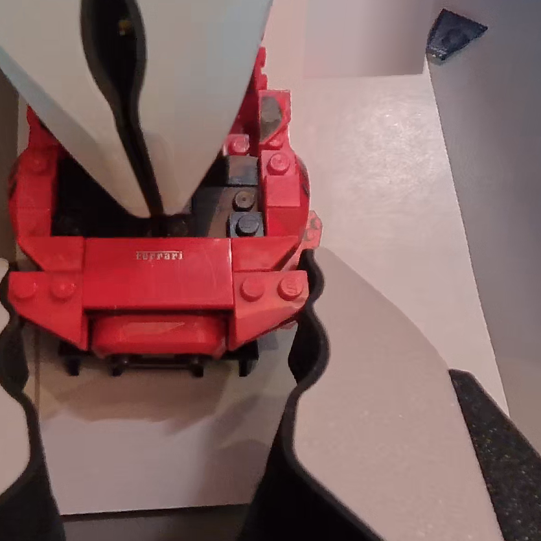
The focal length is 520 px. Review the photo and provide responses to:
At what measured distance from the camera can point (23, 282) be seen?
104 mm

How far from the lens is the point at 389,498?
0.071 m

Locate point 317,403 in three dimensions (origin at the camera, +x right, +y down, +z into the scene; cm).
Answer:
(0.6, 2.1, 8.4)

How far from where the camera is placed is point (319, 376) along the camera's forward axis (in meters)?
0.089

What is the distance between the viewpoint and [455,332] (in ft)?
0.515

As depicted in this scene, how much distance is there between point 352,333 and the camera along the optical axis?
3.97 inches

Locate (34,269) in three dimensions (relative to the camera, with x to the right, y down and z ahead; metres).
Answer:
(-0.056, 0.000, 0.114)

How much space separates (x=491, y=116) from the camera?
18.1cm

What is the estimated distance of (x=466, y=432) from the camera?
8.3 cm

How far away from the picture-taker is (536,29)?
0.195 m

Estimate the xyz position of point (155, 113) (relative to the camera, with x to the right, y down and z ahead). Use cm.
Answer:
(-2.1, -2.7, 9.1)

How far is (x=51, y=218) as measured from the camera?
0.374 feet
